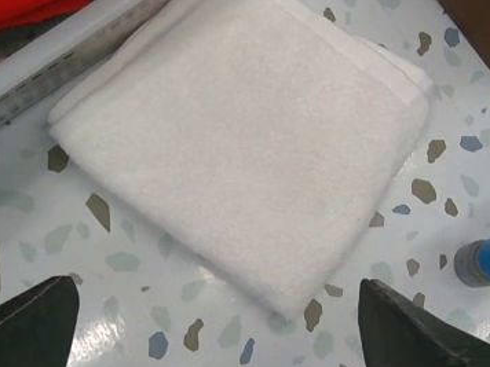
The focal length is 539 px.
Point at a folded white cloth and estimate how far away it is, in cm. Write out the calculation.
Location: (237, 155)
Endpoints: (134, 35), (375, 211)
Apparent size = sqrt((375 - 134)^2 + (211 - 35)^2) = 298 px
Actual size ≈ 18.4 cm
Distance = focal length * actual size / apparent size = 539 * 18.4 / 298 = 33.3 cm
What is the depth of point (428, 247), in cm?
34.7
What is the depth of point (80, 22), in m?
0.251
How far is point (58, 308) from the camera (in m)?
0.132
